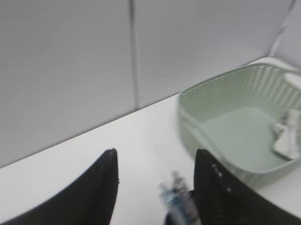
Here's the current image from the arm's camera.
**Question:** what's the forward distance to the basket at 211,113 from the fingertips along the gripper's pointing direction
Options: 43cm | 28cm
**Answer:** 28cm

**Question:** Figure out the distance from the fingertips to the waste paper at 287,136.
Options: 53cm | 33cm | 85cm
**Answer:** 33cm

**Question:** Figure out whether the basket at 211,113 lies left or right of the hand.
Options: left | right
**Answer:** right

